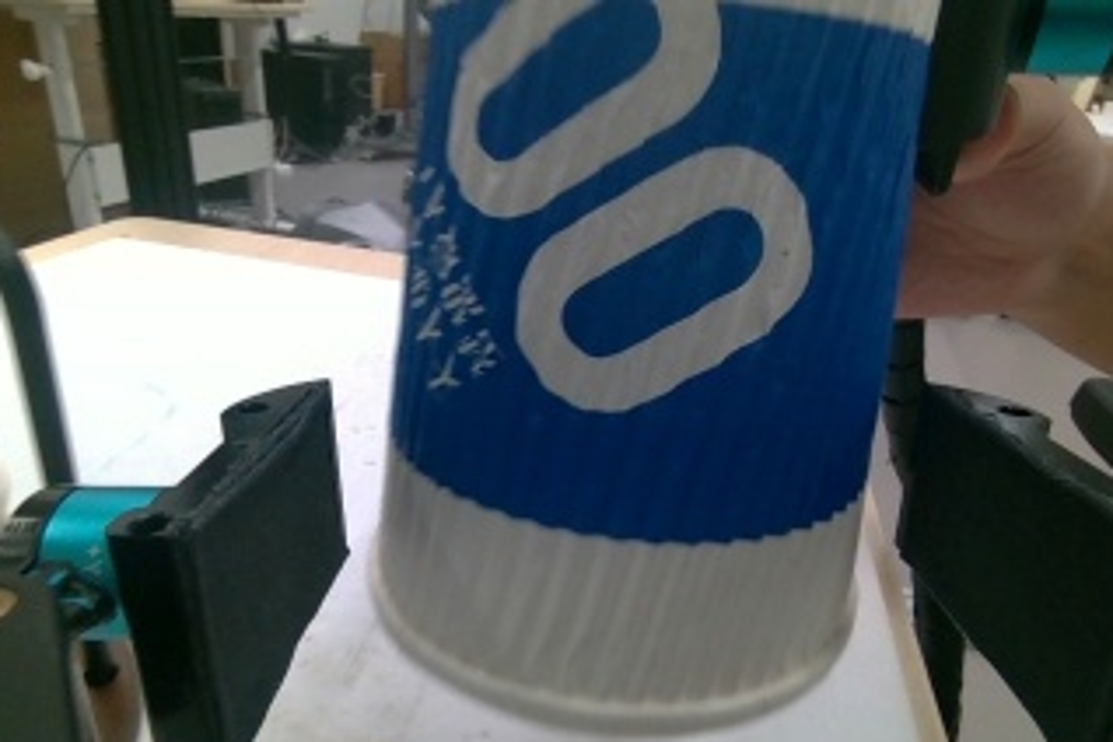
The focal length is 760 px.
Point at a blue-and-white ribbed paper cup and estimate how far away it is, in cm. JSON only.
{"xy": [663, 176], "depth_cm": 7.3}
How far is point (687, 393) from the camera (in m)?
0.078
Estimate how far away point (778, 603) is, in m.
0.087
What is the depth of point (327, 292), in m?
0.491
